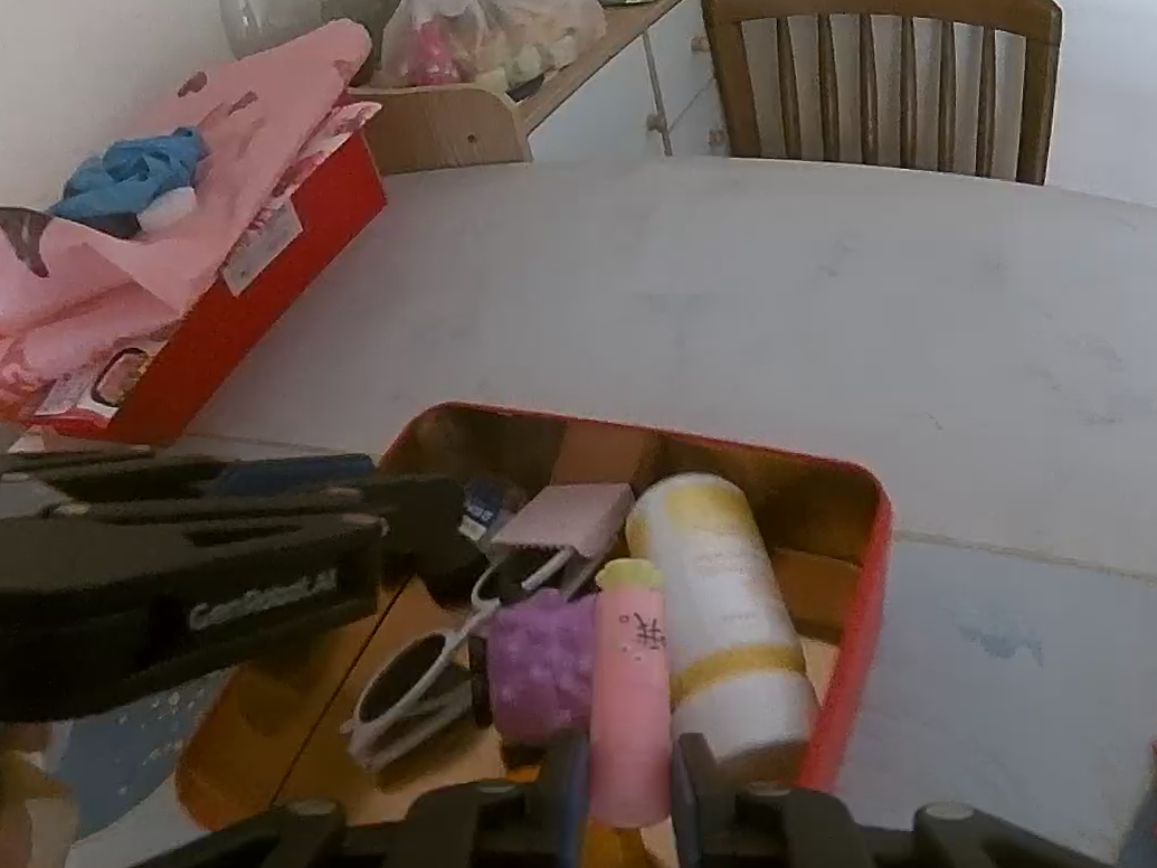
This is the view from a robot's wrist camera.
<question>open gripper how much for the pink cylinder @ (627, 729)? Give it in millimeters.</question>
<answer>Approx. 14 mm.</answer>
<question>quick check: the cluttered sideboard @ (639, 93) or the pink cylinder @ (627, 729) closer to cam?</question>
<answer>The pink cylinder.</answer>
